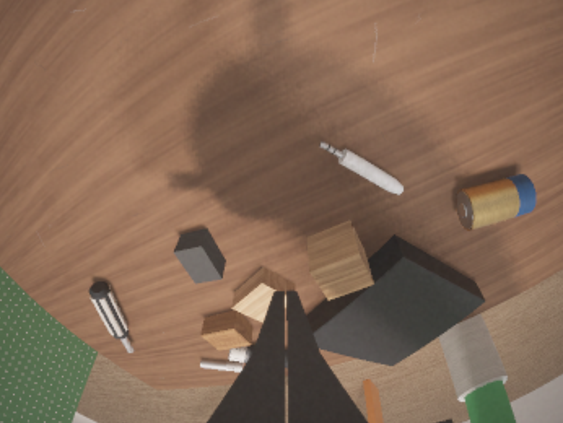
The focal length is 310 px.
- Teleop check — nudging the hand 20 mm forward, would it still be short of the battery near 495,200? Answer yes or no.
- yes
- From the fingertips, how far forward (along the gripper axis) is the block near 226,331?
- Around 42 mm to go.
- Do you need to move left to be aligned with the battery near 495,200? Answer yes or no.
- no
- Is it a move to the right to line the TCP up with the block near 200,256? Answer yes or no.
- no
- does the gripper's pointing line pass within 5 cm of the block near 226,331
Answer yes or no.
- no
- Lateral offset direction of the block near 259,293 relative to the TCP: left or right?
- The answer is left.
